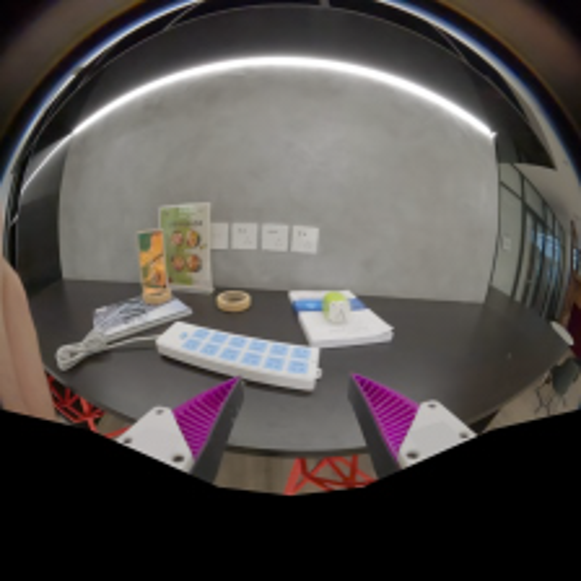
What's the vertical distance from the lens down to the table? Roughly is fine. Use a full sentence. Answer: The camera is 32 cm above the table.
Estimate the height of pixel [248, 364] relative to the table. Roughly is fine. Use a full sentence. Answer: Relative to the table, the height of pixel [248, 364] is 4 cm.
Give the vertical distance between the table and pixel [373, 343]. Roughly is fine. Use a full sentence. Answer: Relative to the table, the height of pixel [373, 343] is 0 cm.
